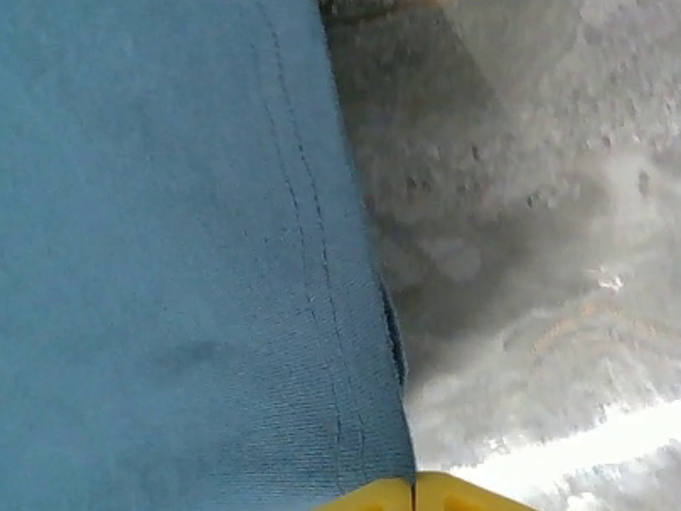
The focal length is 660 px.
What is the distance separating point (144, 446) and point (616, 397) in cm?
13.5

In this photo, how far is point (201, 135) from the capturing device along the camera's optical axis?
0.576 feet

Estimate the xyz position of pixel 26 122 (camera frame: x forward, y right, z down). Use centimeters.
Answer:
(19.7, -8.9, -3.8)

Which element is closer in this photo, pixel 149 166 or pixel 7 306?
pixel 149 166

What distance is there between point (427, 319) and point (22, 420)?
0.459ft

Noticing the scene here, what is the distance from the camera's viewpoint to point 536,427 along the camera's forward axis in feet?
0.566

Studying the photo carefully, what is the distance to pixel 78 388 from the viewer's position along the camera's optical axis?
210 mm

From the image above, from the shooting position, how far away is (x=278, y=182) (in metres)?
0.167

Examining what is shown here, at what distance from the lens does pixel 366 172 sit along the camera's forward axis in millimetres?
173

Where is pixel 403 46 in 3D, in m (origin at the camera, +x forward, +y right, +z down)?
(0.160, 0.016, -0.051)

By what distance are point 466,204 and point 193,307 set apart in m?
0.079

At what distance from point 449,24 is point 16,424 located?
0.186m

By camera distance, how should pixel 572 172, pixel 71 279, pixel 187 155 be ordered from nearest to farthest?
1. pixel 572 172
2. pixel 187 155
3. pixel 71 279

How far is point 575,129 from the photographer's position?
0.488ft

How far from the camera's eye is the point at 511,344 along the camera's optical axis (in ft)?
0.555

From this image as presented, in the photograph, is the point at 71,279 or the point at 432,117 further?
the point at 71,279

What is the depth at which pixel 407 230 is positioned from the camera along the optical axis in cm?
17.3

